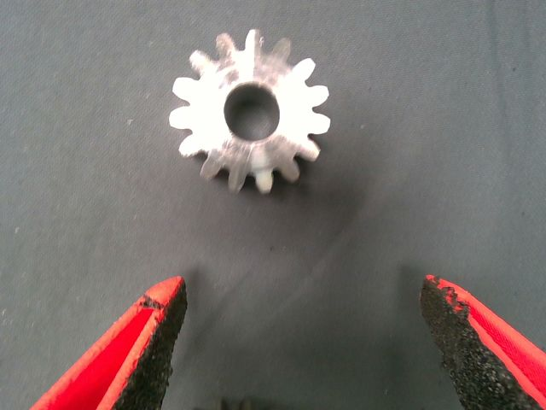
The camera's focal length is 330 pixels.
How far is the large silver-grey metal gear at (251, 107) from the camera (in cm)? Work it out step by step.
Physical span ≈ 4.2 cm
Edges: (223, 167), (284, 38)
Span in the image = √((284 − 223)² + (167 − 38)²) = 143 px
Depth = focal length × physical span ÷ span in the image = 330 × 4.2 ÷ 143 = 9.7 cm
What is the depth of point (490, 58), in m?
0.12
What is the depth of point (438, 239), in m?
0.12
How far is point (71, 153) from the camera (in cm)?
10.4
